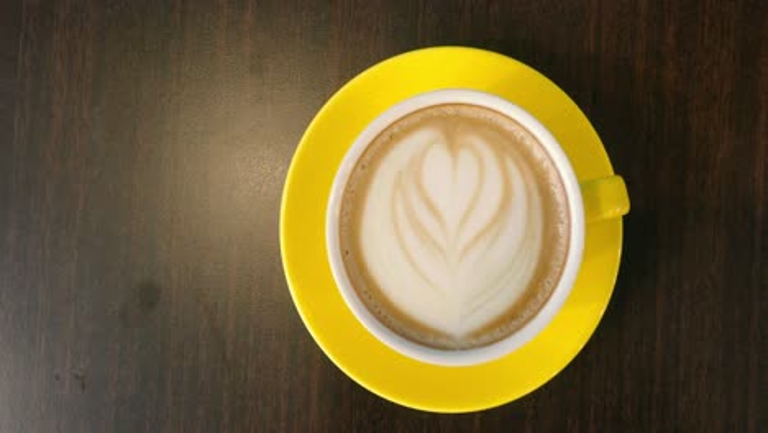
The cup rim vs pixel column 629, row 54: is the first one nearer the camera? Answer yes or no.
=> yes
how far away is the cup handle from the camera in this shot
=> 0.415 m
Tell me the distance from the viewpoint to the yellow saucer.
=> 0.441 m
What's the camera depth reading for pixel column 202, row 91?
=> 0.487 m
Along the viewing direction, how far away is pixel column 102, row 302?
=> 0.485 m
If I drew a straight line from the cup rim at column 571, row 250 to pixel column 629, row 54, how long would it be?
=> 0.113 m
